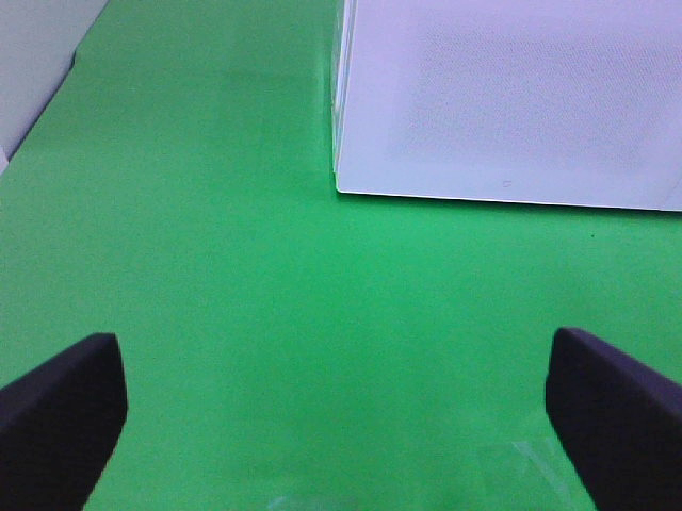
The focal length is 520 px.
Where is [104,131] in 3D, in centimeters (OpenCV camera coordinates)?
(-26.5, -11.4, 60.0)

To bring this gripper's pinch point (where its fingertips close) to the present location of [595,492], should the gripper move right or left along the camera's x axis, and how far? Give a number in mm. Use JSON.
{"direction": "right", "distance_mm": 50}

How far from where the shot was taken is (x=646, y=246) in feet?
1.760

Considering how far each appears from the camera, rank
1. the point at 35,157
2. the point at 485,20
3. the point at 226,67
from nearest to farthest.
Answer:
the point at 485,20 < the point at 35,157 < the point at 226,67

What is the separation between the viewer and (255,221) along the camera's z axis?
52.1 cm

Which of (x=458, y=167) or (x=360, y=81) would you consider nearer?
(x=360, y=81)

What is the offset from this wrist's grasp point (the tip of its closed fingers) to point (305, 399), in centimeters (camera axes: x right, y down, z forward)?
(-2.5, 9.5, 27.7)

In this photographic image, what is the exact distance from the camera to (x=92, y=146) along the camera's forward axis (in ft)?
1.907

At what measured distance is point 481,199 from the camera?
548 millimetres

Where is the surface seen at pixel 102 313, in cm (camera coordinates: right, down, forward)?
(-19.5, 6.7, 43.7)

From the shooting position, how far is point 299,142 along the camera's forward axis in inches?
24.14

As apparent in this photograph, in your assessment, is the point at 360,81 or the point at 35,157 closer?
the point at 360,81

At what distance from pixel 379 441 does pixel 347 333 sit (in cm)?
9.1

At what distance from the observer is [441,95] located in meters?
0.459

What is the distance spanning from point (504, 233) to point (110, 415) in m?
0.475

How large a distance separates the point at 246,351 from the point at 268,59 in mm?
461

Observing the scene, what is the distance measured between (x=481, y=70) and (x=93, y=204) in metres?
0.385

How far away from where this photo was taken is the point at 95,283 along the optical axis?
0.457m

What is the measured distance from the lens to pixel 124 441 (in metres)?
0.368

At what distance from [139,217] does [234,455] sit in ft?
0.834

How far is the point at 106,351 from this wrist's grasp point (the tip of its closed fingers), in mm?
50

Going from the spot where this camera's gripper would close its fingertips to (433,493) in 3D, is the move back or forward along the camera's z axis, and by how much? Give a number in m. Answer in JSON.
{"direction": "forward", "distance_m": 0.238}

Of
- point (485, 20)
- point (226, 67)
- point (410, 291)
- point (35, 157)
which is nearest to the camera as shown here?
point (485, 20)

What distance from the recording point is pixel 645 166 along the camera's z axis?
0.520 metres

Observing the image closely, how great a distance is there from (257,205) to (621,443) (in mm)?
465

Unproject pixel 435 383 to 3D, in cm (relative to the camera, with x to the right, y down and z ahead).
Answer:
(7.6, 11.9, 41.5)

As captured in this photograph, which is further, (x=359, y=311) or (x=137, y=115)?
(x=137, y=115)
